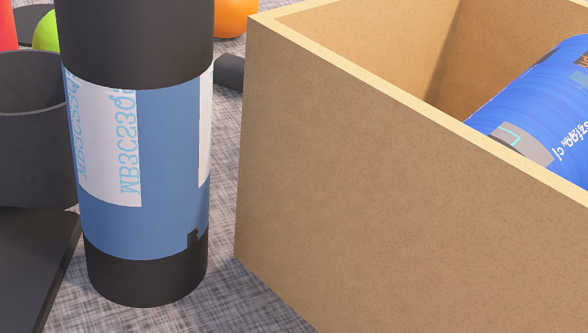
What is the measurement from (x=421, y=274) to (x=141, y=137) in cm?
15.0

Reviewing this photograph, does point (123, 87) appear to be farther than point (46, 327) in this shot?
No

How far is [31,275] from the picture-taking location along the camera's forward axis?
1.268ft

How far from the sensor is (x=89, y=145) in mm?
327

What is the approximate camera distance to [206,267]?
1.366 feet

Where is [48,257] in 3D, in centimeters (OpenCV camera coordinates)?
(-15.1, 5.6, 39.9)

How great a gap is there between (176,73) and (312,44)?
6.7cm

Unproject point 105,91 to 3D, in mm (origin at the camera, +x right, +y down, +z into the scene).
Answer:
(-88, -35, 303)

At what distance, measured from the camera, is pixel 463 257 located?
0.921ft

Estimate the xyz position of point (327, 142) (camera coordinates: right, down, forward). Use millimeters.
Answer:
(17, -12, 322)

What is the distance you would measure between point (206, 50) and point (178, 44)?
2.3 cm

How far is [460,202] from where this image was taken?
271 millimetres

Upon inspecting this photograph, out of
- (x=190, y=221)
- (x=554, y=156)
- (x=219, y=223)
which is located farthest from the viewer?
(x=219, y=223)

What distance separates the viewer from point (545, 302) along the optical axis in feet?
0.84

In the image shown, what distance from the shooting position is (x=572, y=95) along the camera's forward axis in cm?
29.9

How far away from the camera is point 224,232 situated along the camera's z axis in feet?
1.48

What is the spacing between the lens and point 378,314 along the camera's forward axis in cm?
33.9

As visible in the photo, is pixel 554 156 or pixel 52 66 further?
pixel 52 66

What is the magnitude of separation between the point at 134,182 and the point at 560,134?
20.7 centimetres

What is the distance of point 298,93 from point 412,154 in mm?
73

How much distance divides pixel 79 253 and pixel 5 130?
0.09 m

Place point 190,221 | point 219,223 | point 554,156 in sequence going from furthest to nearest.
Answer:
point 219,223
point 190,221
point 554,156
